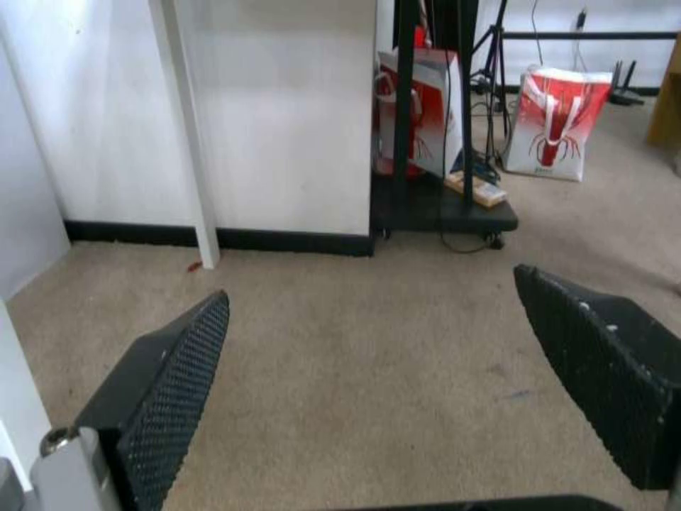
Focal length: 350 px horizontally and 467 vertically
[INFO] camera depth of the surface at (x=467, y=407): 25 inches
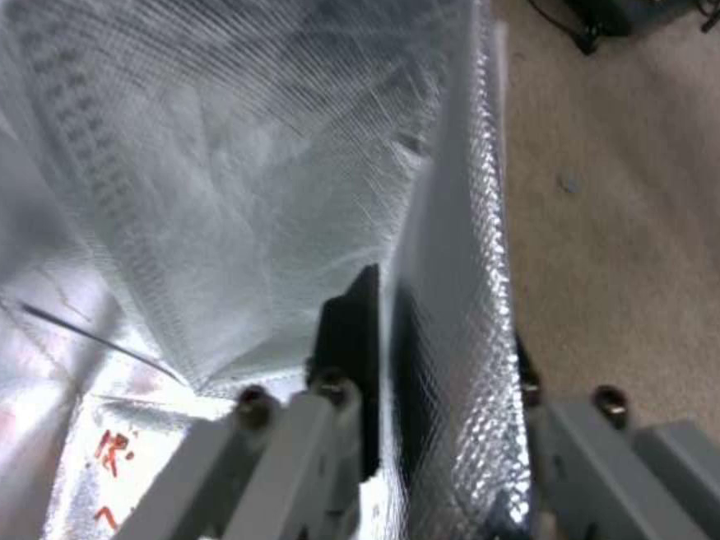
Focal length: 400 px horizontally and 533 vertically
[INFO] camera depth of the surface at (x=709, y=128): 29 inches
